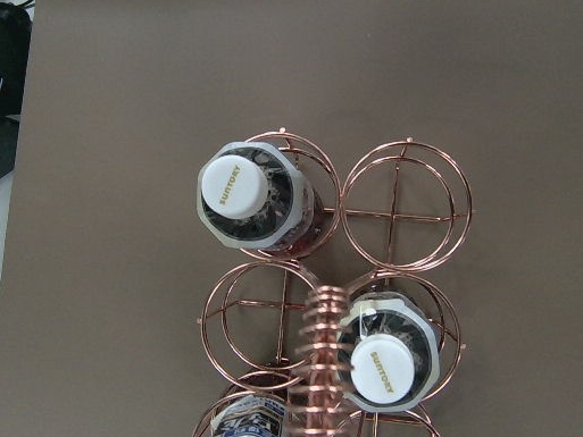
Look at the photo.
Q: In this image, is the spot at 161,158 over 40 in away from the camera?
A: no
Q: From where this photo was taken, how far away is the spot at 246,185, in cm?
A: 27.6 cm
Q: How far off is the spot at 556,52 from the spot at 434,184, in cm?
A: 15.4 cm
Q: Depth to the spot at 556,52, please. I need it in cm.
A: 44.9 cm
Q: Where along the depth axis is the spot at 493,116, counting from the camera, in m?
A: 0.452 m
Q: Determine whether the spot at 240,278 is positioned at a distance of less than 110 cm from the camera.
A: yes
